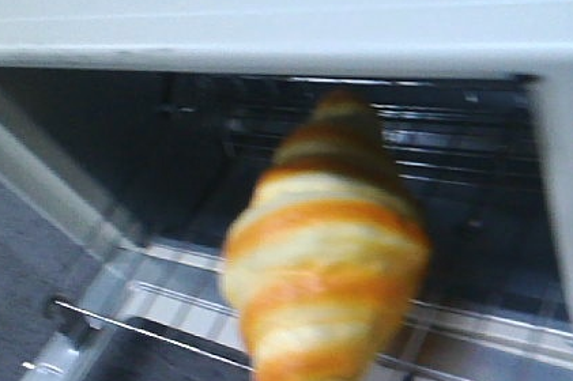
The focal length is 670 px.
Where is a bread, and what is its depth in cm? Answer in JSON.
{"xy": [327, 249], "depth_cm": 23.2}
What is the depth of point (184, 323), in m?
0.354
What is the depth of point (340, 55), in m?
0.151
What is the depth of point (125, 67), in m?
0.193
